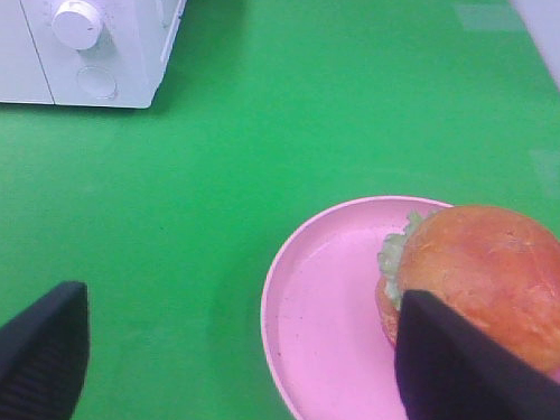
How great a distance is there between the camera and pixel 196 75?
0.571 meters

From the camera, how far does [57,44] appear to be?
18.08 inches

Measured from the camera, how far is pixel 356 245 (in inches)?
16.85

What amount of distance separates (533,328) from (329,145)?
25.9cm

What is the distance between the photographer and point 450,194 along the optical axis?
478 mm

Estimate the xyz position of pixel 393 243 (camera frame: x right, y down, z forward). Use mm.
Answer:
(71, 21, 360)

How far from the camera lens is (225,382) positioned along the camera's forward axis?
0.364 m

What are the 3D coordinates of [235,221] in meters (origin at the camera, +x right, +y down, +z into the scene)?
(-0.036, 0.009, 0.449)

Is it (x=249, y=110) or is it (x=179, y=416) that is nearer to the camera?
(x=179, y=416)

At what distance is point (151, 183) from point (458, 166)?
10.50 inches

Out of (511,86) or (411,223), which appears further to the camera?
(511,86)

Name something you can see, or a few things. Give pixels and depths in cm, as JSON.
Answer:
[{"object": "pink plate", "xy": [323, 323], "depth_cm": 38.7}, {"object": "burger", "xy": [490, 272], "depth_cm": 30.5}]

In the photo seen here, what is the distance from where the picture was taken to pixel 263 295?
37.1 cm

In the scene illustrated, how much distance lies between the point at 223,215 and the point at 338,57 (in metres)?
0.248

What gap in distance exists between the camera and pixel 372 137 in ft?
1.703

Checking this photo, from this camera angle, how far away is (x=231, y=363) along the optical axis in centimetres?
37.2

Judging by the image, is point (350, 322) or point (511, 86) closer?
point (350, 322)

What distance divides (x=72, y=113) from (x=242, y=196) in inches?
7.73
